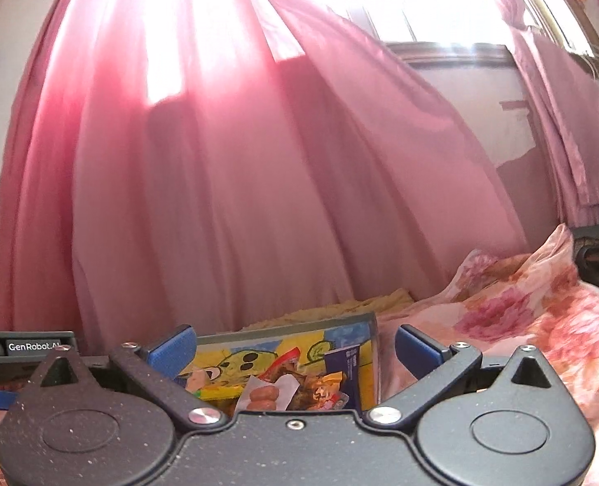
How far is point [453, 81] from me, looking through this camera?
54.9 centimetres
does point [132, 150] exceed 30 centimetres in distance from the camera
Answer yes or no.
Yes
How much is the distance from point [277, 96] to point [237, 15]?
22.1 centimetres
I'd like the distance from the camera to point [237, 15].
49.4 centimetres
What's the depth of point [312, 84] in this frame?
55.8 centimetres
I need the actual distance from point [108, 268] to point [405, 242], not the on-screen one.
57.2 centimetres
